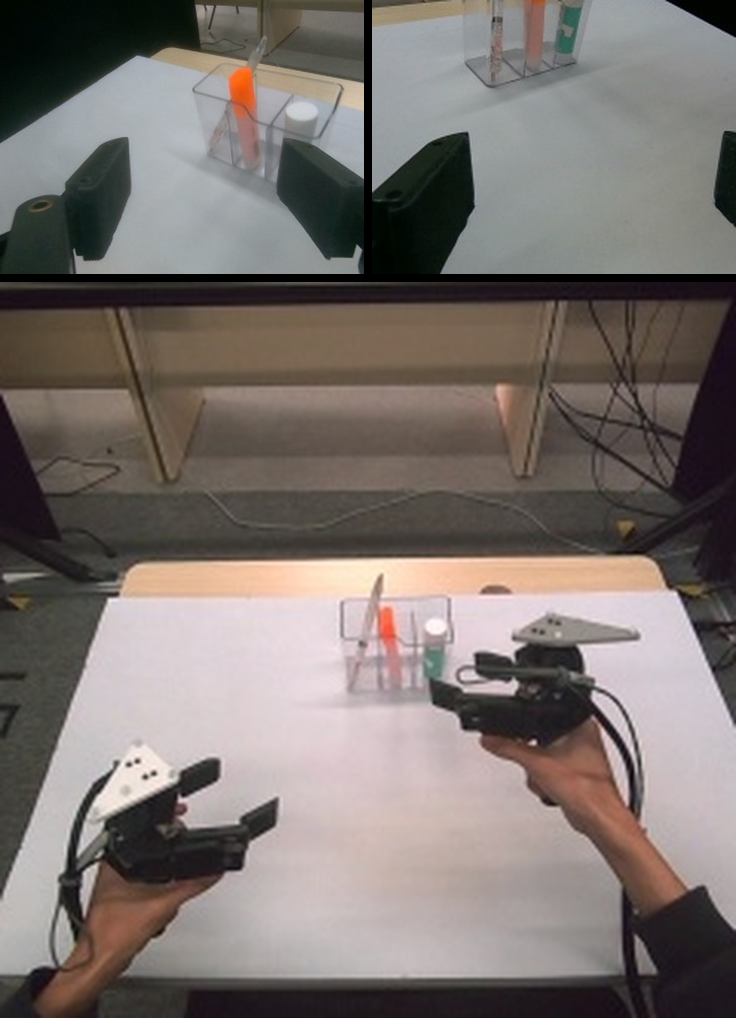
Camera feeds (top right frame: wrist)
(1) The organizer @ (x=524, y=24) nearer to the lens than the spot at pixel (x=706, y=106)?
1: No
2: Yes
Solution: 2
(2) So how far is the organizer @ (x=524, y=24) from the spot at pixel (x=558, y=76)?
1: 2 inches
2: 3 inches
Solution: 2
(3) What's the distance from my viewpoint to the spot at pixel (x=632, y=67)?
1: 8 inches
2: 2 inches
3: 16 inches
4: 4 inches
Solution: 3
